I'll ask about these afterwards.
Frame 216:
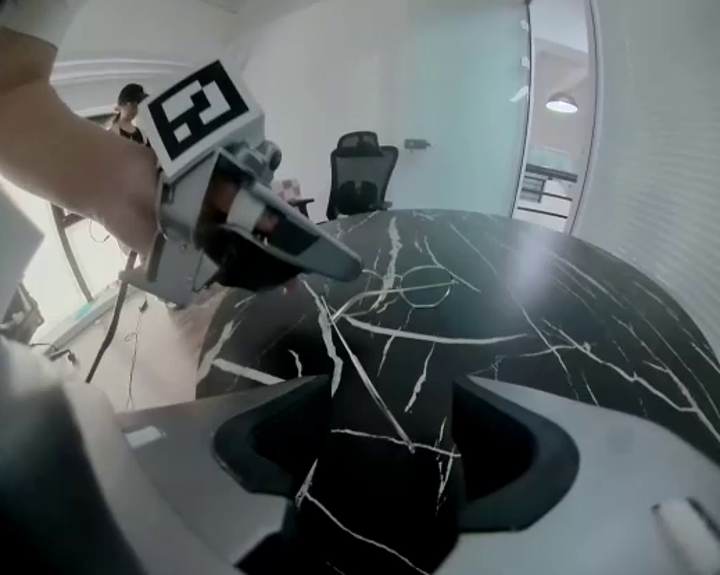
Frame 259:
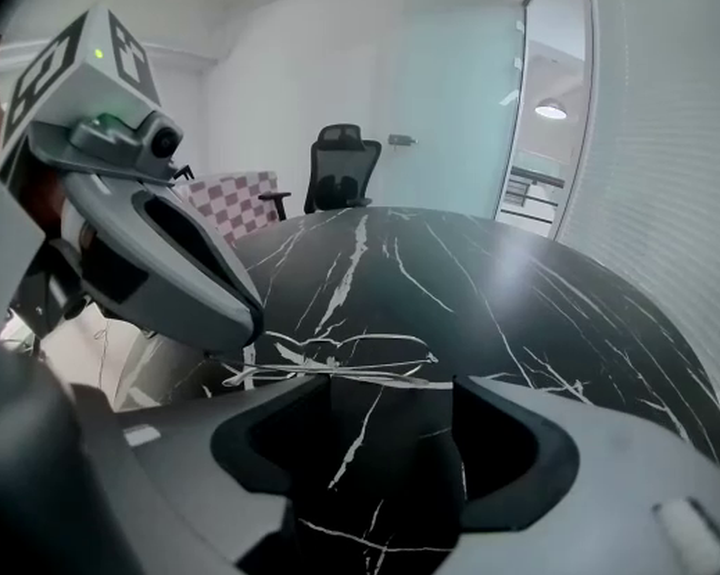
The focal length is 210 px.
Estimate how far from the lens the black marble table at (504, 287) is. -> 227mm from the camera.
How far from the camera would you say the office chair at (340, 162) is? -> Around 1331mm.
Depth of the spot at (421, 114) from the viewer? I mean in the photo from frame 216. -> I'd estimate 1246mm.
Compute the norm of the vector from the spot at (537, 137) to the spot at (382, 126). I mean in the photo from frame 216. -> Straight line: 1511mm.
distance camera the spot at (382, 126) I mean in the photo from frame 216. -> I'd say 1401mm.
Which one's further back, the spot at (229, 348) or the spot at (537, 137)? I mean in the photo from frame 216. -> The spot at (537, 137), by depth.
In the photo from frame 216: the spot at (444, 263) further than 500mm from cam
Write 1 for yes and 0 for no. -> 0
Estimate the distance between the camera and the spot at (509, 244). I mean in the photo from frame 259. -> Estimated at 362mm.
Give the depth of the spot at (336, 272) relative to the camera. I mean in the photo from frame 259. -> It's 258mm away.
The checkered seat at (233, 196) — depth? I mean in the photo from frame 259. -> About 1069mm.
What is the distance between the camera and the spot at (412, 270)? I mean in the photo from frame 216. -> I'd estimate 281mm.
